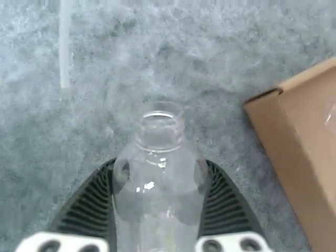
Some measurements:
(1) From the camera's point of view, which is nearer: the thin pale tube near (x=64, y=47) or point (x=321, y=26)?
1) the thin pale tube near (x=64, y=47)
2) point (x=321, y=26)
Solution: 1
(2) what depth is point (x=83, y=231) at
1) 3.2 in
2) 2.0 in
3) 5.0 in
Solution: 1
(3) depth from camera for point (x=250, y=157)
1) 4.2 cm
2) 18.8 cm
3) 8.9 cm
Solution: 2
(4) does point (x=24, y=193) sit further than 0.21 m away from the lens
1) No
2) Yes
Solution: 1
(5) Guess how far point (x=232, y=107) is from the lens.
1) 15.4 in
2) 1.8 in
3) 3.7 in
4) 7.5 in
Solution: 4
